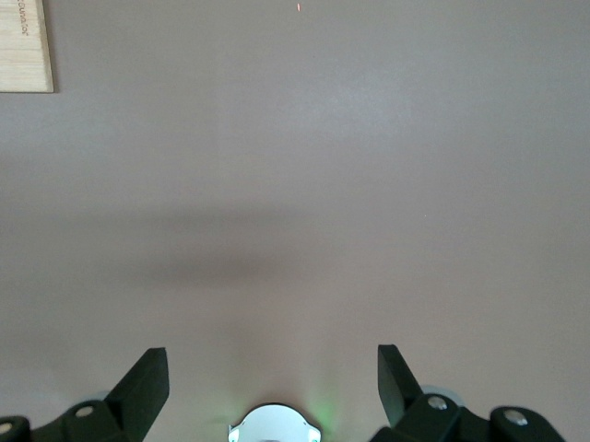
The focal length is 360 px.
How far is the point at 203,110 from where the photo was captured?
0.610 metres

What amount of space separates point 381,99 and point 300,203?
225mm

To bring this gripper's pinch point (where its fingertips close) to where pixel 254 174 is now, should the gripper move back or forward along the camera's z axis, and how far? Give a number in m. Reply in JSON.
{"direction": "forward", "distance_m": 0.469}

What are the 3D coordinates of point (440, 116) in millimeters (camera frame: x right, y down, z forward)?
(245, -182, 610)

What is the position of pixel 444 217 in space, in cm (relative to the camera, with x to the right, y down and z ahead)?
(26.8, -0.8, 64.7)

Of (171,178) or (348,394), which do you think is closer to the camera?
(171,178)

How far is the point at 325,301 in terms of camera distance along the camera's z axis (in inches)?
26.88

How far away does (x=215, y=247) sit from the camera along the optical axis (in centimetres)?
66.1

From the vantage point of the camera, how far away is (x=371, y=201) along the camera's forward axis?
0.642 m

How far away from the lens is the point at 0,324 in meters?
0.696

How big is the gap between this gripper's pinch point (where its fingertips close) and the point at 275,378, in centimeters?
61.3

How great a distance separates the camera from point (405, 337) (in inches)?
27.47

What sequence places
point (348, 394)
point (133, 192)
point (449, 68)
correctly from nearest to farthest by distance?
1. point (449, 68)
2. point (133, 192)
3. point (348, 394)

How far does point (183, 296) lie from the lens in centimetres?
68.2

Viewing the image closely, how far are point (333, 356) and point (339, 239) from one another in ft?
0.791

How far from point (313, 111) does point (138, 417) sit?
558 millimetres

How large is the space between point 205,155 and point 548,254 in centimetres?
65.7

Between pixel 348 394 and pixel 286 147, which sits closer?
pixel 286 147

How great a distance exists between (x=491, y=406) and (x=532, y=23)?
723 millimetres

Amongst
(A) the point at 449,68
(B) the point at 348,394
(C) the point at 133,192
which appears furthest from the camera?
(B) the point at 348,394

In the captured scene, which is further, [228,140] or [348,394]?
[348,394]

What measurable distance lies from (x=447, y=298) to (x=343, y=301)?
0.654 ft

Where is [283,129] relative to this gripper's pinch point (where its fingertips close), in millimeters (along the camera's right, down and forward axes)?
(-13, -221, 452)

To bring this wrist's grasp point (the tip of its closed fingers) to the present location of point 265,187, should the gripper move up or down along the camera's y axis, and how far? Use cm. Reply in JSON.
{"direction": "up", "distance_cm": 12.2}

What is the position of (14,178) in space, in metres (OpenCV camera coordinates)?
(-0.509, -0.080, 0.635)

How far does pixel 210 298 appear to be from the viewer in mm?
683

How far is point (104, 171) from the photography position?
0.633 meters
